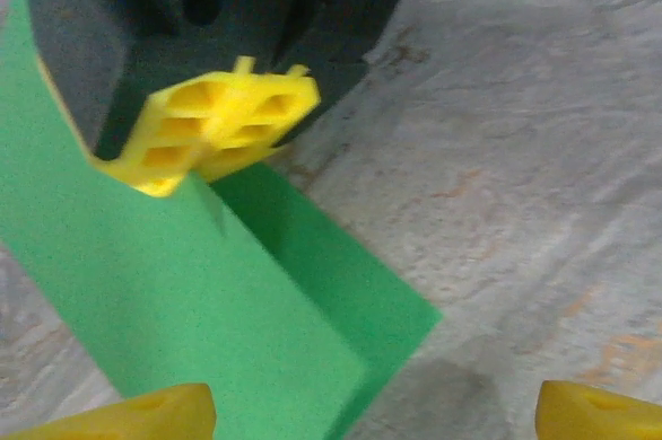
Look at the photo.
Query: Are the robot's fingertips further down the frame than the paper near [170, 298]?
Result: Yes.
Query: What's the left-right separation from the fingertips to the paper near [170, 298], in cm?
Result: 5.9 cm left.
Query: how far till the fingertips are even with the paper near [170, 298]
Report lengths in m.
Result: 0.040 m ahead.
